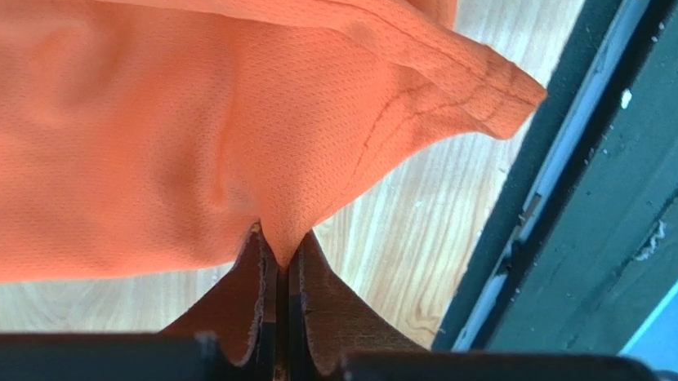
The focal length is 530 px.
Operator: is the point at 192,36 closer than 31 centimeters to the camera
Answer yes or no.
Robot: yes
Operator: Guess how far the point at 141,250 is from the lens.
Robot: 16.2 centimeters
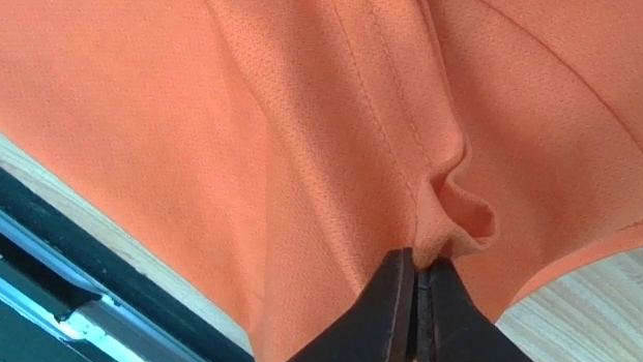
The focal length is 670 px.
Operator: is the point at 349,335 closer than 20 centimeters to the camera
Answer yes or no.
Robot: yes
Operator: Guess how far the point at 211,48 is from the lens.
Robot: 22.9 centimeters
